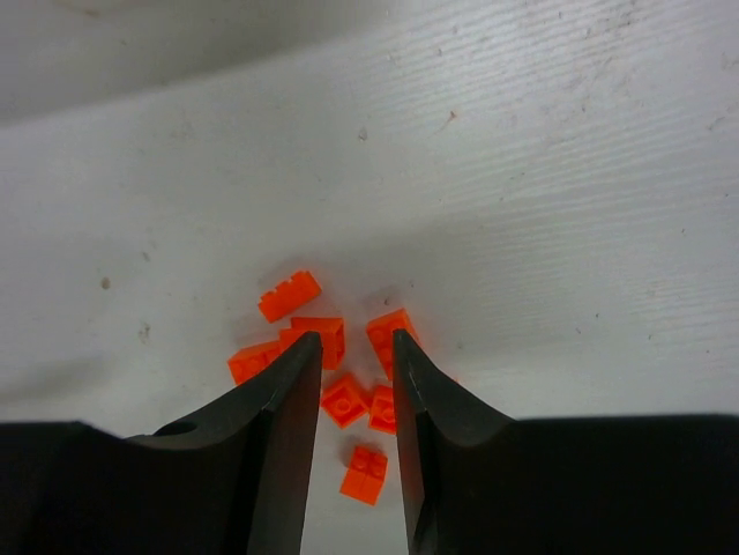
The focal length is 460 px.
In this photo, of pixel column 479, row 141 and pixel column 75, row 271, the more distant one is pixel column 75, row 271.
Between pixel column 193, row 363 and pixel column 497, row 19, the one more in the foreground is pixel column 497, row 19.
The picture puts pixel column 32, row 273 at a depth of 20.3 centimetres.
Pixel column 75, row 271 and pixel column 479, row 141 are 17.9 centimetres apart.
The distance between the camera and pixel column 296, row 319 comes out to 18.8 centimetres.
